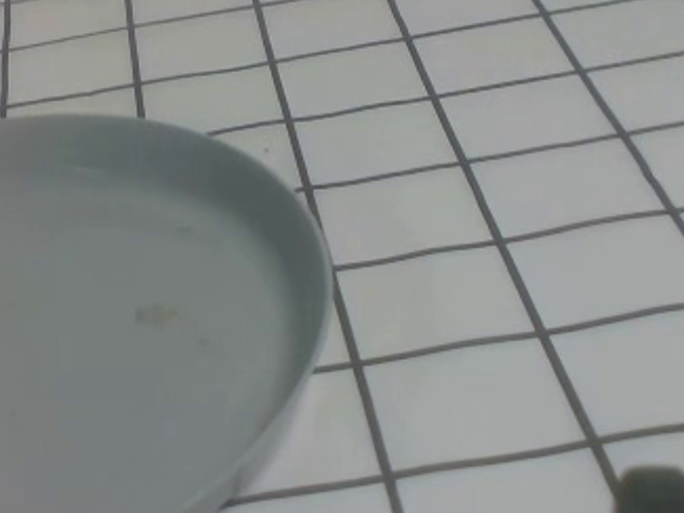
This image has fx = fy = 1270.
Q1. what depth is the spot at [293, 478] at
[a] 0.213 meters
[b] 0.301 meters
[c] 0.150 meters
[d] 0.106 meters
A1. b

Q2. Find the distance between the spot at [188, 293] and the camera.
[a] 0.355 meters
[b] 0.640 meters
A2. a

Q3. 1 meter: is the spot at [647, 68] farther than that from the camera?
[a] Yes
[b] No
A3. b

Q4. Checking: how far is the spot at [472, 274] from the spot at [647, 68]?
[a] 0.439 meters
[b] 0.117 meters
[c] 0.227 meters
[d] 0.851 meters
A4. b

